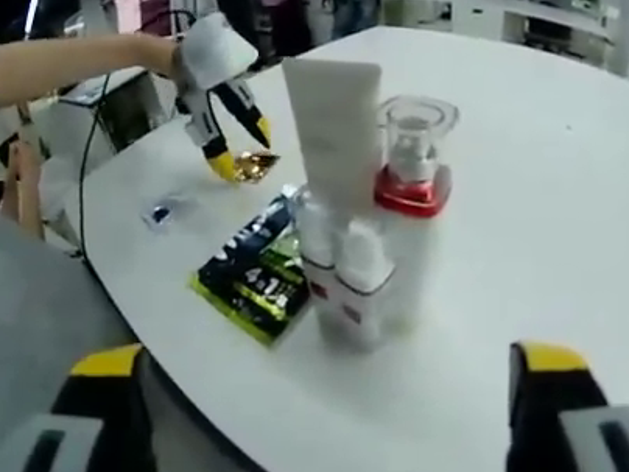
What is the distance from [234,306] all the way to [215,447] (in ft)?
0.407

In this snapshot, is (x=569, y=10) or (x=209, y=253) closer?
(x=209, y=253)

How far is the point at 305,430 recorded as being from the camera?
0.195m

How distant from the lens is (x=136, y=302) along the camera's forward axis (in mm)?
292

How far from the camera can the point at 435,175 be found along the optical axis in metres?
0.156

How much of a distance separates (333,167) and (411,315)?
122mm

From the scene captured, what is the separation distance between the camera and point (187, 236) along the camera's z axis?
35.1cm

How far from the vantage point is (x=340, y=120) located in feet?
0.525

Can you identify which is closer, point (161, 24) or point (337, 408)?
point (337, 408)

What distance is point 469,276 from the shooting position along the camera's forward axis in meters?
0.258

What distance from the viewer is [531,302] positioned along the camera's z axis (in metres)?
0.227

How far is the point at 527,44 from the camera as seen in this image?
2.051 m

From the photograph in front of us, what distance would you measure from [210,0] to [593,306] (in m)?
4.377

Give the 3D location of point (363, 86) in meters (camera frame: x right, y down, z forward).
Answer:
(0.023, -0.070, 0.142)

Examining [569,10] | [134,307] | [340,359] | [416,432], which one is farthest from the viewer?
[569,10]

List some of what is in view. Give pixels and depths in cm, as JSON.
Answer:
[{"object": "table", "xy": [567, 299], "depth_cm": 21.7}]

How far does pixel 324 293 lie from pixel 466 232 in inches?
6.55

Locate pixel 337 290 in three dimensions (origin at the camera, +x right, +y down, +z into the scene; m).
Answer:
(0.013, 0.033, 0.196)
